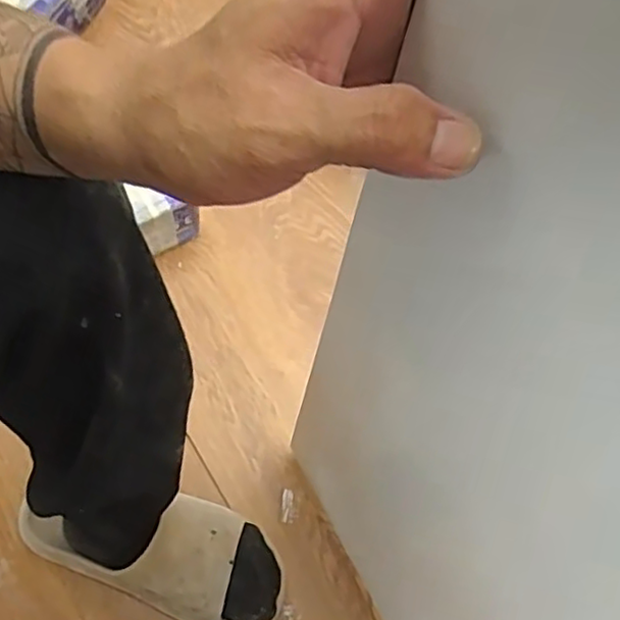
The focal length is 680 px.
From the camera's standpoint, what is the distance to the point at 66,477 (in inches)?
19.59

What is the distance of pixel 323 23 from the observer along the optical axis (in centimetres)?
22.8

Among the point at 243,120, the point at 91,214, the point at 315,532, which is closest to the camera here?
the point at 243,120

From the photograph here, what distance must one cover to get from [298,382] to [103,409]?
40.8 cm

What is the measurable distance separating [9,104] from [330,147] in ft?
0.45

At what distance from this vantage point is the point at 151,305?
43.4cm

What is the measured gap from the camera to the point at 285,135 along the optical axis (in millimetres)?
220

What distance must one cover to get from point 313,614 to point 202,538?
0.16 metres

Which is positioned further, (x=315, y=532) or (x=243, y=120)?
(x=315, y=532)

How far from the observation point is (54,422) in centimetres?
44.1

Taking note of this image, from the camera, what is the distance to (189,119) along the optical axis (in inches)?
9.12

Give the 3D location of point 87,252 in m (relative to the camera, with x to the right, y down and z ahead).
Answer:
(-0.118, -0.029, 0.361)

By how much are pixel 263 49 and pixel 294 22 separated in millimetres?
12

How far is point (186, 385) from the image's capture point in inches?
20.39

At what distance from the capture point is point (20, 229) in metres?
0.34

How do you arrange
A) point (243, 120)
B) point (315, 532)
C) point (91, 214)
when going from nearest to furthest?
point (243, 120) → point (91, 214) → point (315, 532)

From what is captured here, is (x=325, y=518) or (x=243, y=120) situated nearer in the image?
(x=243, y=120)

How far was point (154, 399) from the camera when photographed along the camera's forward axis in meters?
0.47

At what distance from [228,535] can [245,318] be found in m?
0.29

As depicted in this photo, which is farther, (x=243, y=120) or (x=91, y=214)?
(x=91, y=214)

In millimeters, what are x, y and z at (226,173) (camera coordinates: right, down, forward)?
(-28, -44, 233)

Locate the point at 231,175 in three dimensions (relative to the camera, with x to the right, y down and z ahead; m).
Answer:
(-0.026, -0.043, 0.233)

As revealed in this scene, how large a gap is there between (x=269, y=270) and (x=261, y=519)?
32.1 cm
